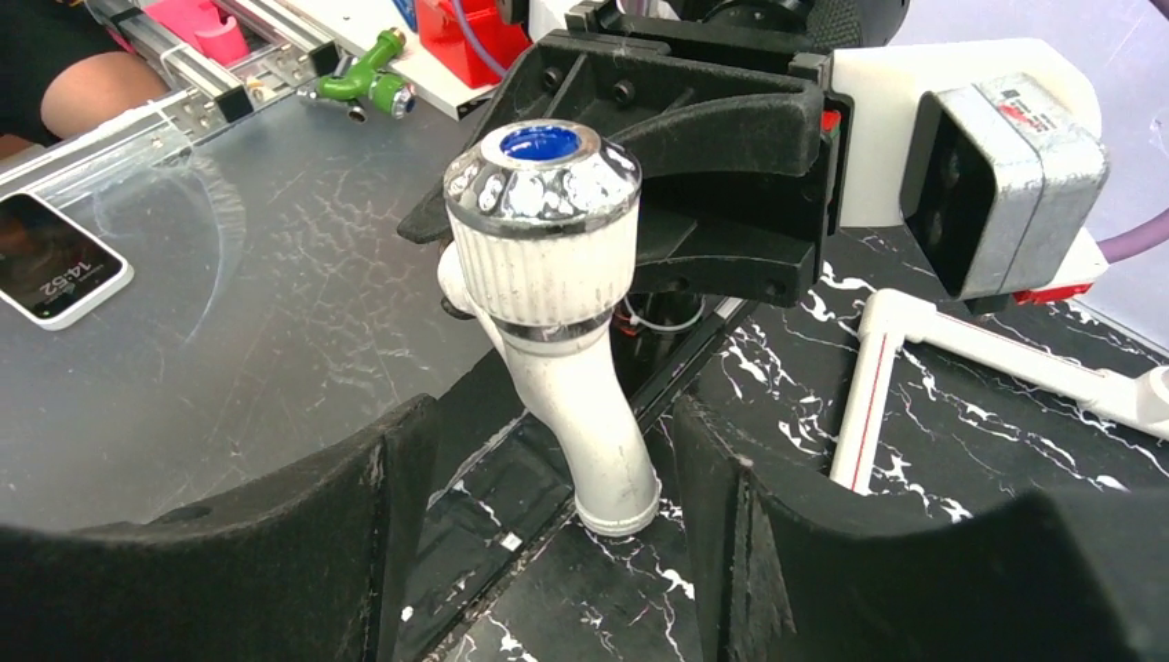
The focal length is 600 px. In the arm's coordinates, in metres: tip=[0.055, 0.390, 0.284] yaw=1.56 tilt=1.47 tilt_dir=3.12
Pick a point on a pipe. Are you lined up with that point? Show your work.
Pipe: pixel (903, 317)
Where the gripper would land if it went straight down: (554, 407)
Error right in the image ≈ 0.273 m
Error up in the image ≈ 0.198 m
Image right, in the arm's axes = (cos(yaw), sin(yaw)) = (cos(1.56), sin(1.56)) = (0.011, 1.000)
Image up, in the arm's axes = (-sin(yaw), cos(yaw)) = (-1.000, 0.011)
Move = error right × image right + error up × image up = 0.273 × (0.011, 1.000) + 0.198 × (-1.000, 0.011) = (-0.195, 0.275) m
Target = tip + move = (0.055, 0.390) + (-0.195, 0.275) = (-0.140, 0.665) m
Distance to move = √((-0.195)² + 0.275²) = 0.337 m
Lined up (within 0.02 m)? 0.337 ≥ 0.02, so no
